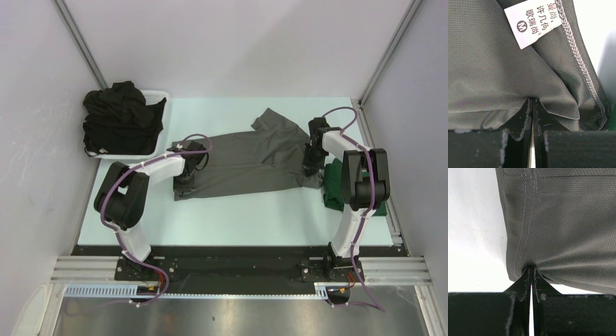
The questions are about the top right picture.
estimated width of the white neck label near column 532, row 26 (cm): 3.0
